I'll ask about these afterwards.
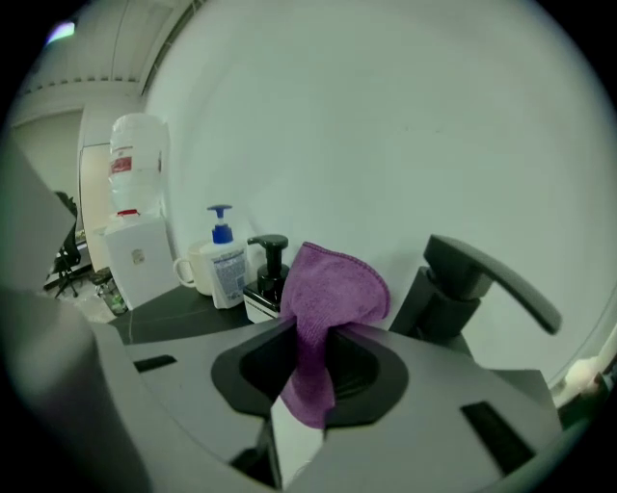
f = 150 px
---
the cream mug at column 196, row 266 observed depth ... 220 millimeters.
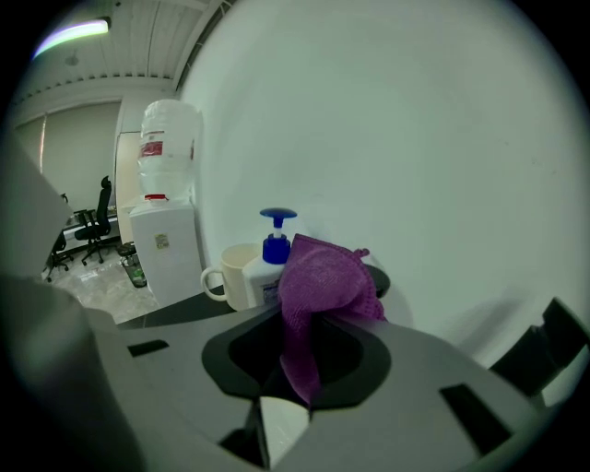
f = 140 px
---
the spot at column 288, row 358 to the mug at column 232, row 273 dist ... 120 millimeters.
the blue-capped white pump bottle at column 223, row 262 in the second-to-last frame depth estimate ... 202 millimeters.
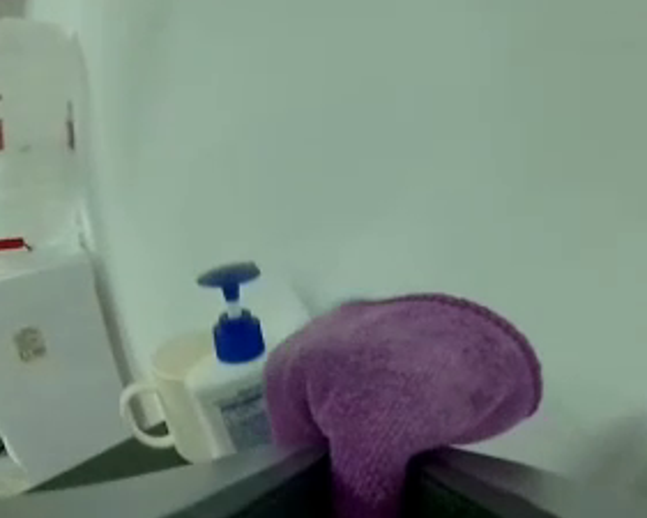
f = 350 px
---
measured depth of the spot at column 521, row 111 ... 118 millimeters.
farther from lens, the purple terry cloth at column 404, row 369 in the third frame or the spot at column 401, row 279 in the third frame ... The spot at column 401, row 279 in the third frame.
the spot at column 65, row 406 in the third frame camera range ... 630 millimeters.
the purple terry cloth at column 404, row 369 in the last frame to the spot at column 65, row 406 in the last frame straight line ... 841 millimeters.
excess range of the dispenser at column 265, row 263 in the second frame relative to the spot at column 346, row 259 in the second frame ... 50 millimeters.
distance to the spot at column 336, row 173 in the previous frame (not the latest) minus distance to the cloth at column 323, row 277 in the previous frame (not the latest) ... 46 millimeters.
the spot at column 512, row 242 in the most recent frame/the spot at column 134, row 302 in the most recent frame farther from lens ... The spot at column 134, row 302 in the most recent frame.
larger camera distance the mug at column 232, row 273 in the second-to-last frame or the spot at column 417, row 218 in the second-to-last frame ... The mug at column 232, row 273 in the second-to-last frame.
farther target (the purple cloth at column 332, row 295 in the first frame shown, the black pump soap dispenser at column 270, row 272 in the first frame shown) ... The black pump soap dispenser.
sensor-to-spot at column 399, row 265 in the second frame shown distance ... 112 millimeters.
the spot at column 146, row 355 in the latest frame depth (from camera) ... 571 millimeters.
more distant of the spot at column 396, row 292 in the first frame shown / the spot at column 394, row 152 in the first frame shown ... The spot at column 396, row 292 in the first frame shown.
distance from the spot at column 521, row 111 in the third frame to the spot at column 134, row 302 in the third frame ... 586 millimeters.
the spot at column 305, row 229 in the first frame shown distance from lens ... 190 millimeters.
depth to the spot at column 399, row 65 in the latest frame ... 150 millimeters.
